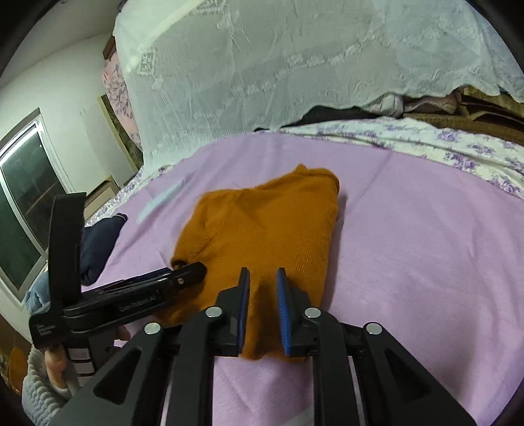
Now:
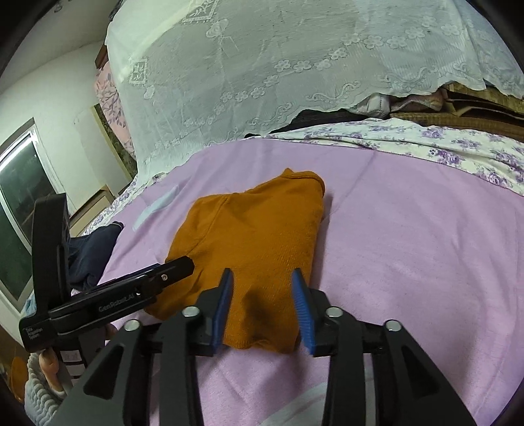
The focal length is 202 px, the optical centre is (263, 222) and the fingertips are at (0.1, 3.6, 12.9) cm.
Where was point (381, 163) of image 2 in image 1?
[396, 163]
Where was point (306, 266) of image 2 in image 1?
[322, 271]
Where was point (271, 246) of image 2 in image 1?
[285, 247]
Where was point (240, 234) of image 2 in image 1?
[251, 234]
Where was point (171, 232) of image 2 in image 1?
[176, 227]
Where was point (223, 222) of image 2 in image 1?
[233, 221]
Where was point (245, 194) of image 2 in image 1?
[255, 191]
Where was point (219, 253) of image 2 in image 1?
[229, 254]
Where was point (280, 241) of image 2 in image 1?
[295, 242]
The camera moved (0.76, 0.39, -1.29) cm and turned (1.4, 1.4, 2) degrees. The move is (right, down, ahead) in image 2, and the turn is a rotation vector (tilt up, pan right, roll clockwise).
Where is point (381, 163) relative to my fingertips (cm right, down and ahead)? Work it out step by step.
Same point in image 1: (396, 163)
Lens distortion: too large to triangulate
Estimated depth ≈ 26.8 cm
Right of the camera ≈ 18.5 cm
Down from the camera ≈ -9.4 cm
From the fingertips = (right, down, depth) - fingertips = (18.5, -9.4, 26.8) - (0.1, 3.6, 12.9) = (18.4, -13.0, 13.9) cm
Between the fingers? no
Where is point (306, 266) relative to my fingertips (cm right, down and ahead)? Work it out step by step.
Same point in image 1: (322, 271)
Lens distortion: too large to triangulate
Estimated depth ≈ 17.1 cm
Right of the camera = (x - centre x) * depth / focal length = (306 - 263) * 17.1 / 202 = 3.6 cm
Down from the camera = (y - centre y) * depth / focal length = (266 - 222) * 17.1 / 202 = 3.7 cm
From the fingertips = (right, down, depth) - fingertips = (3.6, 3.7, 17.1) - (0.1, 3.6, 12.9) = (3.5, 0.1, 4.2) cm
Between the fingers? no
